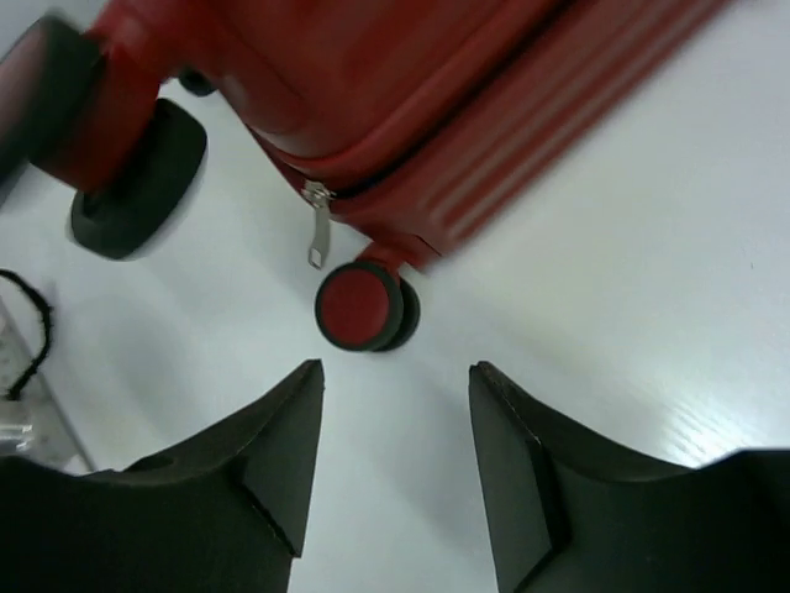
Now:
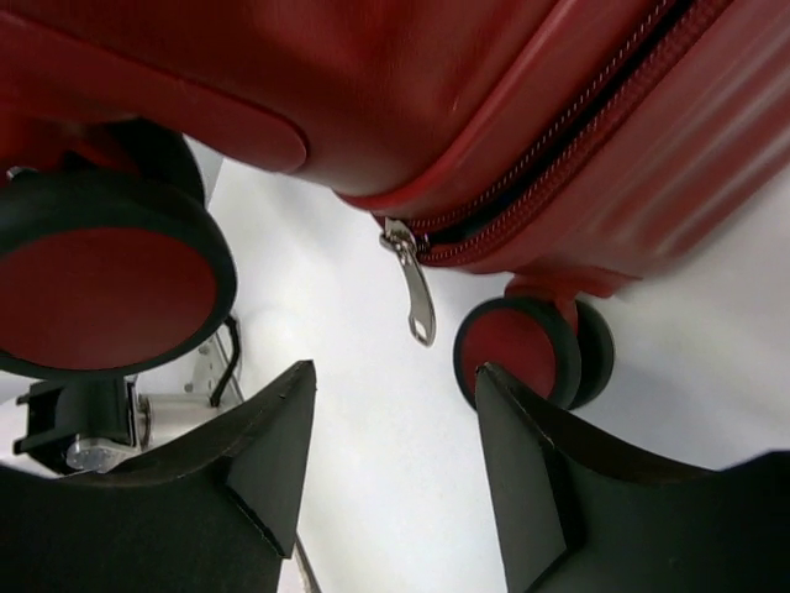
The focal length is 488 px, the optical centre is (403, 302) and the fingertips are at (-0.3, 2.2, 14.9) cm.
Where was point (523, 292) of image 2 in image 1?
[371, 256]
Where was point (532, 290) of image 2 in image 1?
[376, 256]
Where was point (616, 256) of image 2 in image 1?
[428, 231]
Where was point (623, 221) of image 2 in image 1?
[437, 204]
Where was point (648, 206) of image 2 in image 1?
[448, 198]
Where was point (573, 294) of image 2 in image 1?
[399, 264]
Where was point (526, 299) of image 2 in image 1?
[371, 264]
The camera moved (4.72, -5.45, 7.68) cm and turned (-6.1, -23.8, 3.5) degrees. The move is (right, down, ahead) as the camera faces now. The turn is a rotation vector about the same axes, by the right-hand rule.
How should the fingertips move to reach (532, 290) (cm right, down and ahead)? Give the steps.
Match in image 1: (376, 256)
Lens distortion: small
With the camera's turn undone = (376, 256) rotated by (6.1, 23.8, -3.5) degrees = (583, 193)
Parallax in y = 193 - 290 = -97 px
Pixels from centre = 193 - 302 = -109 px
Depth = (focal length * move down - pixels from centre * move ahead) / parallax = (488 * (-5.45) - (-109) * 7.68) / (-97) = (-2659.6 - (-837.12)) / (-97) = -1822.48 / (-97) = 18.8 cm
Right of the camera = (x - centre x) * depth / focal length = (532 - 403) * 18.8 / 488 = 5.0 cm
Down from the camera = (y - centre y) * depth / focal length = (290 - 302) * 18.8 / 488 = -0.5 cm
Offset = (right, down, depth) - fingertips = (5.0, -0.5, 18.8) - (-0.3, 2.2, 14.9) = (5.3, -2.7, 3.9) cm
Would closing now pinch that exact spot? no
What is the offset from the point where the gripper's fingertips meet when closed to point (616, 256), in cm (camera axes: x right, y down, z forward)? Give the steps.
Match in image 1: (428, 231)
Lens distortion: small
With the camera's turn undone = (428, 231) rotated by (6.1, 23.8, -3.5) degrees = (645, 156)
Parallax in y = 156 - 256 = -100 px
Pixels from centre = 156 - 302 = -146 px
Depth = (focal length * move down - pixels from centre * move ahead) / parallax = (488 * (-5.45) - (-146) * 7.68) / (-100) = (-2659.6 - (-1121.28)) / (-100) = -1538.32 / (-100) = 15.4 cm
Right of the camera = (x - centre x) * depth / focal length = (616 - 403) * 15.4 / 488 = 6.7 cm
Down from the camera = (y - centre y) * depth / focal length = (256 - 302) * 15.4 / 488 = -1.5 cm
Offset = (right, down, depth) - fingertips = (6.7, -1.5, 15.4) - (-0.3, 2.2, 14.9) = (7.0, -3.7, 0.5) cm
Would closing now pinch that exact spot? no
